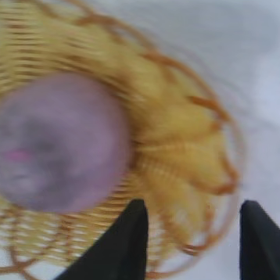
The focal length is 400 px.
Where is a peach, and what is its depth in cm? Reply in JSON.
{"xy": [56, 141], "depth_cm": 16.2}
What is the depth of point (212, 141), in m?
0.185
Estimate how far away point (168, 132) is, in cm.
19.6
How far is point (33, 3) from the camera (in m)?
0.174
